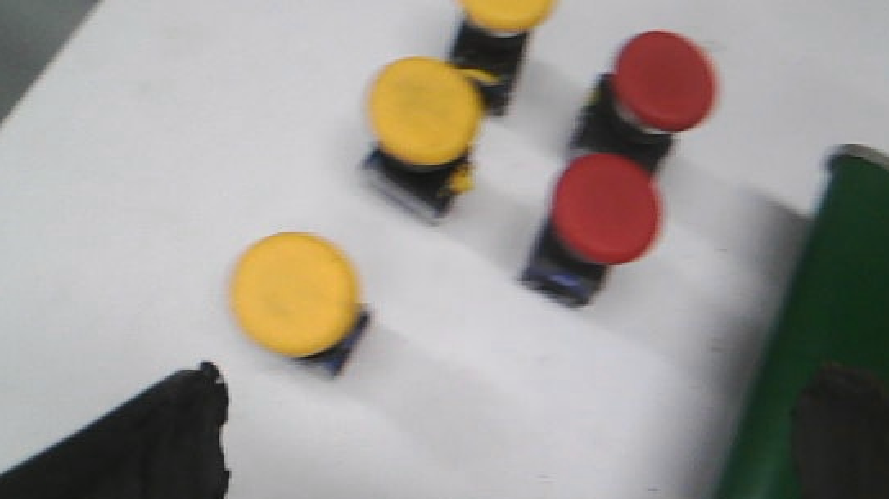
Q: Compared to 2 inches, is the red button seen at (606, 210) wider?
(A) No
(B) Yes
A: (A)
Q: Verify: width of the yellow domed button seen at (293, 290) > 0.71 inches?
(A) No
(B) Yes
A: (B)
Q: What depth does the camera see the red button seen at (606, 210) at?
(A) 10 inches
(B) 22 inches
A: (A)
